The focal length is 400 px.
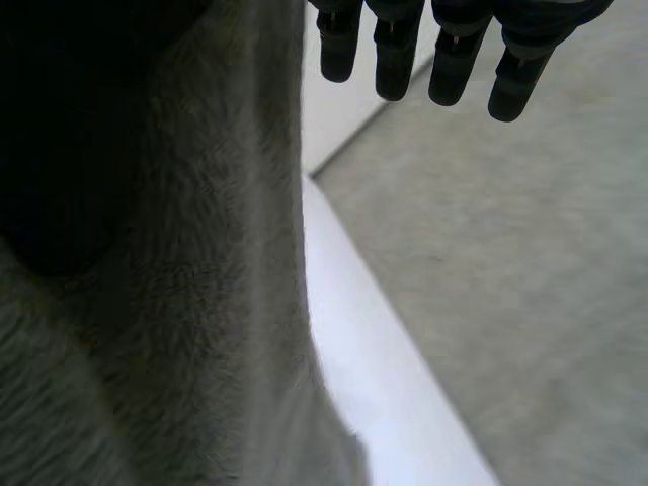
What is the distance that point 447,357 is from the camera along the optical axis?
539mm

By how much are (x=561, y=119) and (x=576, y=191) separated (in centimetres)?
12.2

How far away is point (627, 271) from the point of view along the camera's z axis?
17.57 inches

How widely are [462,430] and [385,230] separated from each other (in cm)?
33.4

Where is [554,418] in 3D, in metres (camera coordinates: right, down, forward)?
(0.258, 0.197, 0.435)

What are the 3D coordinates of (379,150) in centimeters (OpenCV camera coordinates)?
(11.7, -17.7, 79.3)

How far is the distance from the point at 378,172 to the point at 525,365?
428 millimetres

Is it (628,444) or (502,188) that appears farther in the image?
(502,188)

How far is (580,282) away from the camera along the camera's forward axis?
0.47 m

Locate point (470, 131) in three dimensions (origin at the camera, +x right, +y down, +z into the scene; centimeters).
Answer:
(25.1, -18.2, 66.7)

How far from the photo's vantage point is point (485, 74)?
0.70m

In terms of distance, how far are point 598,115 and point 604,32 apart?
0.15m

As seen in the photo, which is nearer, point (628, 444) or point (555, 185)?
point (628, 444)

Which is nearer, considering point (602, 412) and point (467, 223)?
point (602, 412)

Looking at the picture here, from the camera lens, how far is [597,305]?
452 mm

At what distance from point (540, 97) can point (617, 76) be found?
96mm

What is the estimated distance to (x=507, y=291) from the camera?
523 mm

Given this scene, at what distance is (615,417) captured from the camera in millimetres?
403

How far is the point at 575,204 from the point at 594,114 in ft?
0.45

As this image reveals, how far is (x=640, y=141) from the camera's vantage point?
1.610 ft

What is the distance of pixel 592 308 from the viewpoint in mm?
454
